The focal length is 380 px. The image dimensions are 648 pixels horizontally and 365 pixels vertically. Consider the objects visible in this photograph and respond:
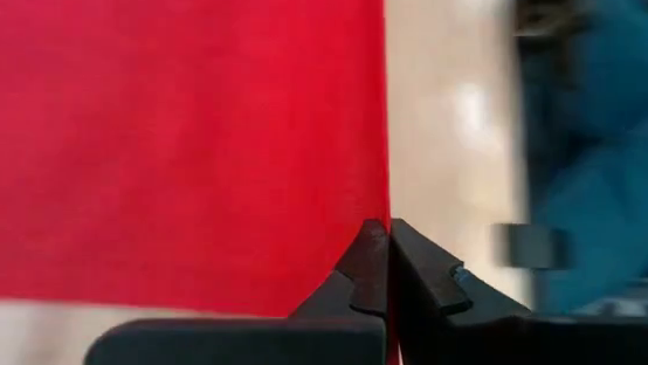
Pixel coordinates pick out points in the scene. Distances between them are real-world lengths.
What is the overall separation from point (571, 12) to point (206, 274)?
0.244 m

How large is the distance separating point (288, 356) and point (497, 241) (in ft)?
0.690

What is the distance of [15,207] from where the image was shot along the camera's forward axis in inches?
5.32

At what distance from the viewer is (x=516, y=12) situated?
247 millimetres

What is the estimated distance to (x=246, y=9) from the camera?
0.573 feet

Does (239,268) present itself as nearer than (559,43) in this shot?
Yes

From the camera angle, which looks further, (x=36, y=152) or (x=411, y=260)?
(x=36, y=152)

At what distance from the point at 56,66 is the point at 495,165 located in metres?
0.225

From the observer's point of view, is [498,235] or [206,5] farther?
[498,235]

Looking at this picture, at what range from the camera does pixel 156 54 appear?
0.159m

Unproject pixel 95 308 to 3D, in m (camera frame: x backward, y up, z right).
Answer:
(-0.139, -0.045, -0.081)

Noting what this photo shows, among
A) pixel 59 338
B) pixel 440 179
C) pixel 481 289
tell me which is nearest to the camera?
pixel 481 289

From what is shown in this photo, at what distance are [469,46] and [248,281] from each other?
198 mm

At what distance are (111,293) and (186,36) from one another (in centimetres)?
10.7

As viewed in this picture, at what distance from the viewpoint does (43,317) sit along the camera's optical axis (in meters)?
0.134

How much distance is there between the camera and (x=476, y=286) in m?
0.065

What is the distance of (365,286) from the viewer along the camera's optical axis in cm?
6.7

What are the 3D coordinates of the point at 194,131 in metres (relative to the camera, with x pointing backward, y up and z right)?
(-0.159, 0.021, -0.053)

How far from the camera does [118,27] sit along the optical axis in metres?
0.156

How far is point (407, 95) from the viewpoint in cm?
21.2

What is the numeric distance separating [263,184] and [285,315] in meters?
0.055

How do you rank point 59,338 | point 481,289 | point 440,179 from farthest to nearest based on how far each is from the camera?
point 440,179
point 59,338
point 481,289

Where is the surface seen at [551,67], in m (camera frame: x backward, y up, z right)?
(-0.233, 0.074, 0.147)
